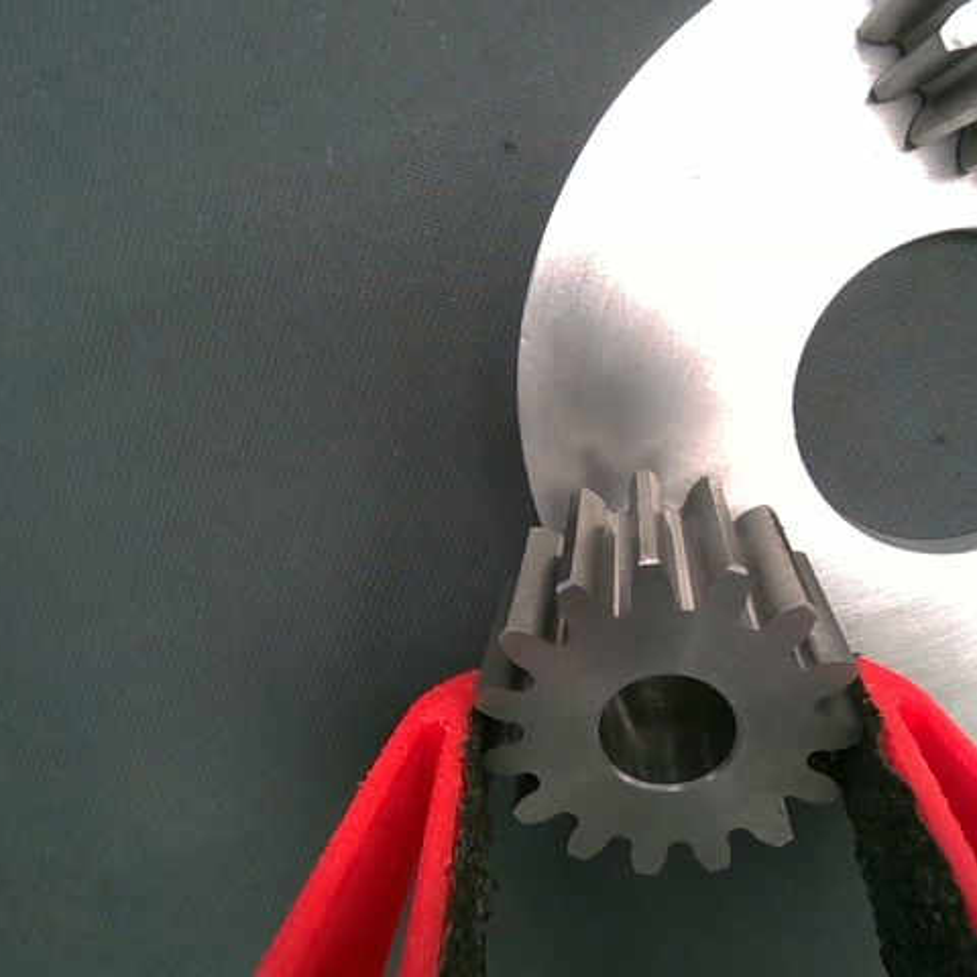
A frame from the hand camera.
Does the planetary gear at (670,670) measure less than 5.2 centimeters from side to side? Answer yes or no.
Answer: yes
